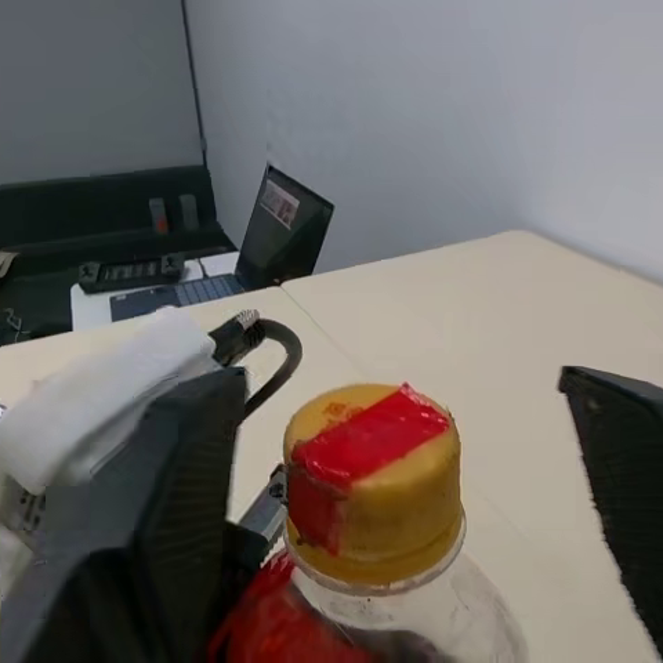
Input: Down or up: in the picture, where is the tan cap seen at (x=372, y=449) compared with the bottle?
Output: up
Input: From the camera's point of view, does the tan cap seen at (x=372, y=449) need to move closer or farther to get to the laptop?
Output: farther
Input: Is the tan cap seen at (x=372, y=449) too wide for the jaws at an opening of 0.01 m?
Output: yes
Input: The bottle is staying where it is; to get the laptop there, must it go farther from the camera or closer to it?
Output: closer
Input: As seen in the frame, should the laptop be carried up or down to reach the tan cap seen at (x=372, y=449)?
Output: down
